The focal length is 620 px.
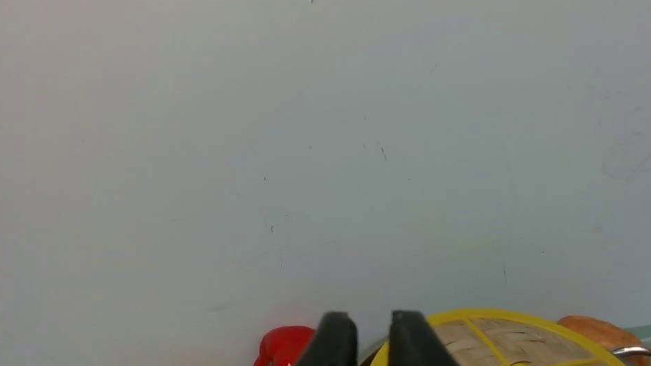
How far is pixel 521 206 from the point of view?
0.591 m

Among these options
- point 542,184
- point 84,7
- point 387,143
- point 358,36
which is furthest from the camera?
point 542,184

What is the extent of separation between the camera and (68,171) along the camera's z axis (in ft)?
1.634

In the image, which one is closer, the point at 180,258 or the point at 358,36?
the point at 358,36

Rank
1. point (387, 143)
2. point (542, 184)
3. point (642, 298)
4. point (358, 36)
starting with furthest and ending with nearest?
point (642, 298) → point (542, 184) → point (387, 143) → point (358, 36)

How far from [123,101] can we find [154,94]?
23 mm

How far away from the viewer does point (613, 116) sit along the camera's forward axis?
1.865ft

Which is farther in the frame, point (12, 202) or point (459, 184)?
point (459, 184)

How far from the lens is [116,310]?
55.5 cm

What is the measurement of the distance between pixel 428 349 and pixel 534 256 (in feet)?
1.836

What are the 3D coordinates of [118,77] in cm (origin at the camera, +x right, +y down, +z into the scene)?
(-15.2, -7.8, 47.6)

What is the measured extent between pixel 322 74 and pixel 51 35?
0.195 metres

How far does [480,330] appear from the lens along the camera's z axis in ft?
1.650

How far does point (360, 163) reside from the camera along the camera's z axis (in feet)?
1.773

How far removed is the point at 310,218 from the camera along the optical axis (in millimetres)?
553

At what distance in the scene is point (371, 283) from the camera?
1.950ft

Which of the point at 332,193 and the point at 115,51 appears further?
the point at 332,193

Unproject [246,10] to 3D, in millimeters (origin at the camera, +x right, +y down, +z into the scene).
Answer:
(-58, -128, 472)

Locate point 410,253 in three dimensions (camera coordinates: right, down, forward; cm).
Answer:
(8.0, 6.7, 58.8)

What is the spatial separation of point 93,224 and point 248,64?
18.2cm

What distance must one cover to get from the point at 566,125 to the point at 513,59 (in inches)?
3.44

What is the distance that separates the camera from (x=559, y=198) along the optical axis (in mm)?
595

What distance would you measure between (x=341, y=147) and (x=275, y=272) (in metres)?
0.132
